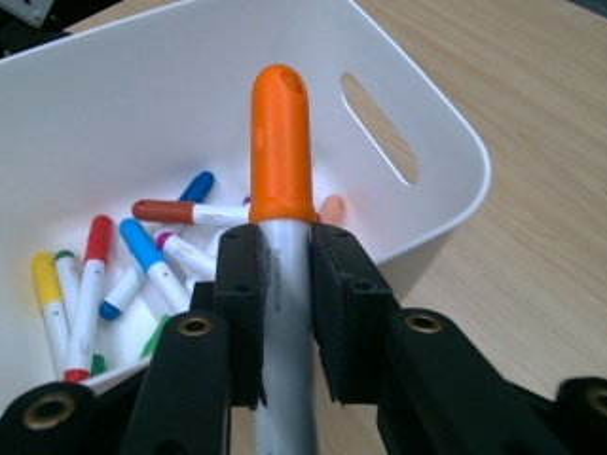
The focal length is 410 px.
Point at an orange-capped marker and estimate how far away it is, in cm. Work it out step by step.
Location: (281, 150)
Opposite edges: (251, 144), (310, 144)
Apparent size = 310 − 251 = 59 px
True size ≈ 1.7 cm
Depth = focal length × true size ÷ apparent size = 410 × 1.7 ÷ 59 = 11.8 cm
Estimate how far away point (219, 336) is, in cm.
6.7
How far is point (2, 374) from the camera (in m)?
0.234
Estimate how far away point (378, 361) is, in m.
0.076
